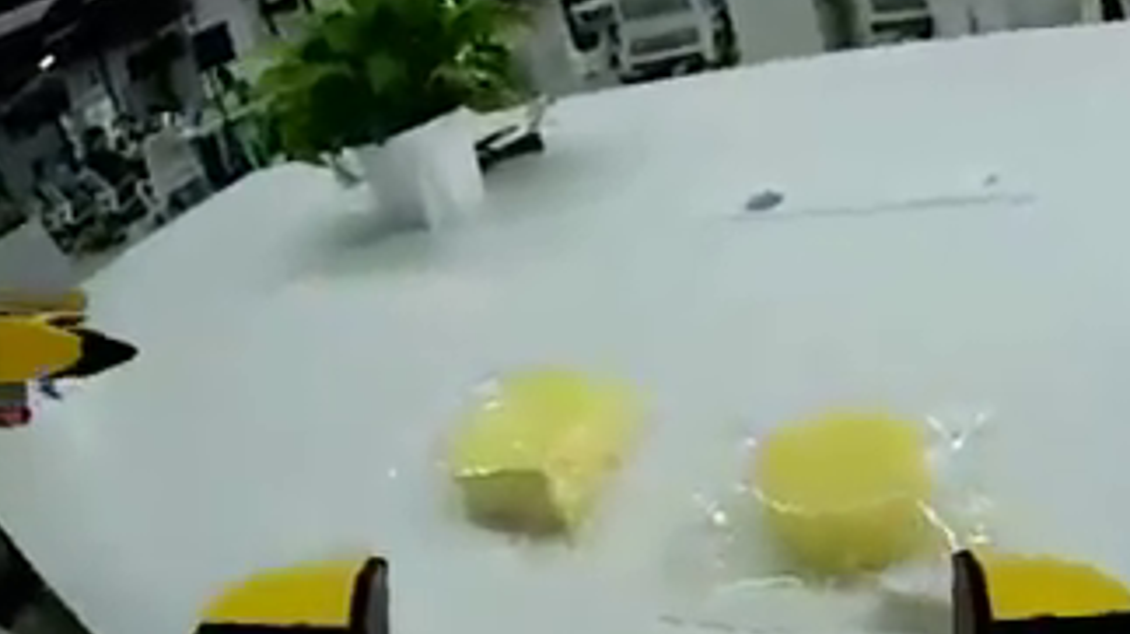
I'd like to know the width of the yellow silicone block located at 544,443. Give it in inches. A rough figure will do.
Around 4 inches across.
Between the yellow silicone block located at 544,443 and the potted plant located at 372,85, which is further from where the shot was taken?
I think the potted plant.
